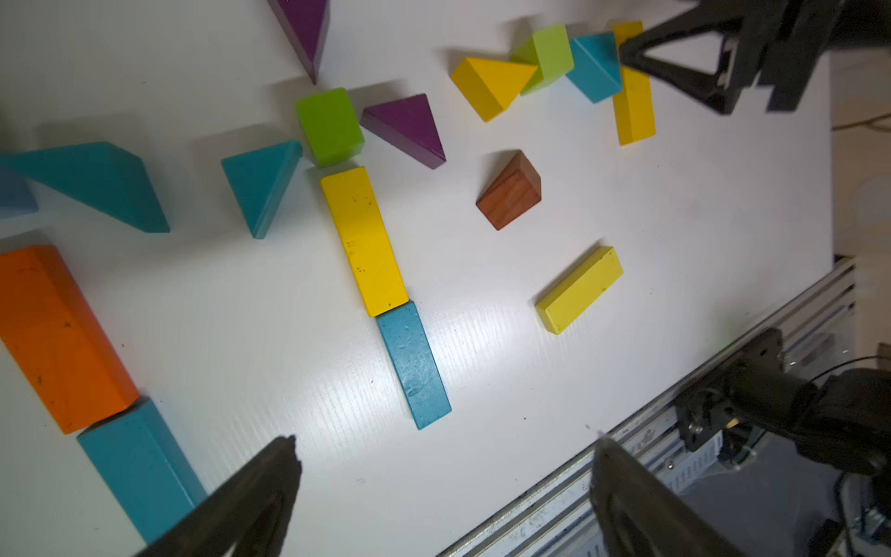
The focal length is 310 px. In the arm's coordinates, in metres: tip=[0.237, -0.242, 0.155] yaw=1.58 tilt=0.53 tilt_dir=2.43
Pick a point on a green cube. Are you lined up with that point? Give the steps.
Green cube: pixel (326, 114)
Going straight down, the gripper lands at: (374, 335)
Offset right in the image ~ -0.030 m
Offset up in the image ~ 0.130 m
Image right, in the arm's axes = (cos(yaw), sin(yaw)) = (cos(1.58), sin(1.58)) = (-0.009, 1.000)
Image up, in the arm's axes = (-sin(yaw), cos(yaw)) = (-1.000, -0.009)
Move = offset right * image right + offset up * image up = -0.030 * (-0.009, 1.000) + 0.130 * (-1.000, -0.009) = (-0.130, -0.031) m
New position = tip + move = (0.237, -0.242) + (-0.130, -0.031) = (0.107, -0.273) m
Length of the move = sqrt((-0.130)**2 + (-0.031)**2) = 0.134 m
Lined up (within 0.02 m)? 0.134 >= 0.02, so no
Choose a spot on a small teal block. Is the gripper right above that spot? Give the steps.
Small teal block: pixel (131, 447)
Going straight down, the gripper lands at: (374, 335)
Offset right in the image ~ -0.136 m
Offset up in the image ~ -0.044 m
Image right, in the arm's axes = (cos(yaw), sin(yaw)) = (cos(1.58), sin(1.58)) = (-0.009, 1.000)
Image up, in the arm's axes = (-sin(yaw), cos(yaw)) = (-1.000, -0.009)
Move = offset right * image right + offset up * image up = -0.136 * (-0.009, 1.000) + (-0.044) * (-1.000, -0.009) = (0.045, -0.136) m
New position = tip + move = (0.237, -0.242) + (0.045, -0.136) = (0.282, -0.378) m
Length of the move = sqrt(0.045**2 + (-0.136)**2) = 0.143 m
Lined up (within 0.02 m)? 0.143 >= 0.02, so no
